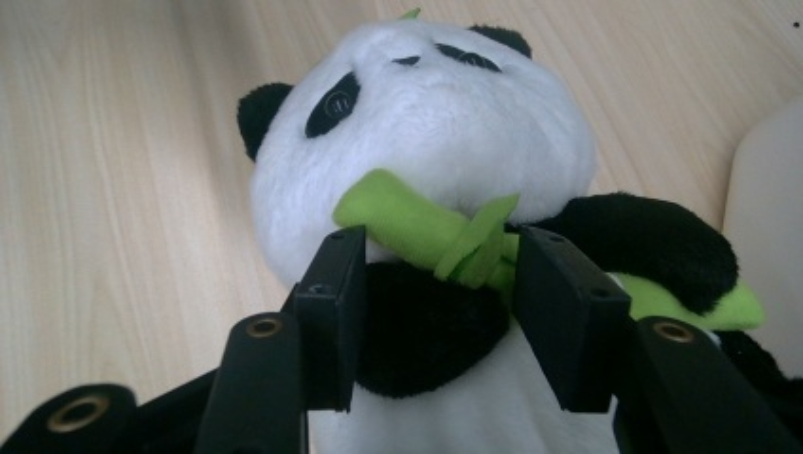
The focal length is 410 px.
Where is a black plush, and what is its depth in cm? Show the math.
Position in the image: (436, 322)
Endpoints: (428, 391), (439, 281)
Apparent span = √((439 - 428)² + (391 - 281)²) = 111 px
Actual span ≈ 2.6 cm
Distance = focal length × actual span / apparent span = 410 × 2.6 / 111 = 9.6 cm
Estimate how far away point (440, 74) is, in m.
0.102
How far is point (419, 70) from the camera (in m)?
0.104
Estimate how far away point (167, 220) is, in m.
0.221
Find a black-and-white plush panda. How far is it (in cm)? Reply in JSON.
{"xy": [430, 104], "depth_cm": 9.7}
